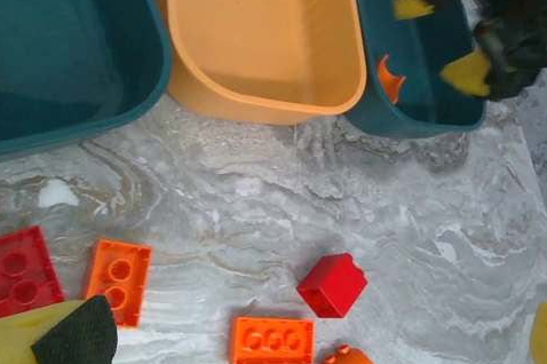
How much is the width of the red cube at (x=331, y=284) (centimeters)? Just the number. 4.2
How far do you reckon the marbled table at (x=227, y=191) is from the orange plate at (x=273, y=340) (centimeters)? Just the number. 11.3
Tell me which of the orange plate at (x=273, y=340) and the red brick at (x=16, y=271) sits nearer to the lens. red brick
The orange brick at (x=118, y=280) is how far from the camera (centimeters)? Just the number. 26.0
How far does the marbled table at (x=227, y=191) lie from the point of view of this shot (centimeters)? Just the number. 34.1
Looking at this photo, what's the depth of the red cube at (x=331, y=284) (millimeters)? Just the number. 335
